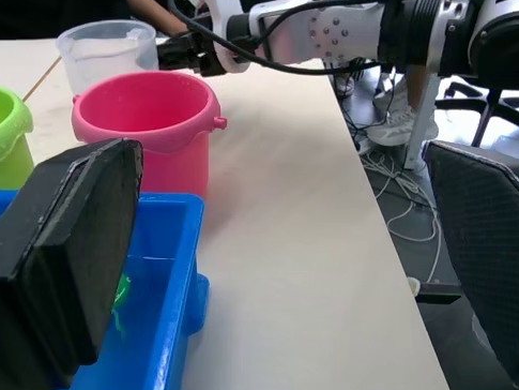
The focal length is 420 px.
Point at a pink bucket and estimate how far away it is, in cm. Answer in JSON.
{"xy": [164, 109], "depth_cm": 36.6}
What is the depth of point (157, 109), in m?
0.37
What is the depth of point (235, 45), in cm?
39.9
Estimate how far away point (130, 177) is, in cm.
8.9
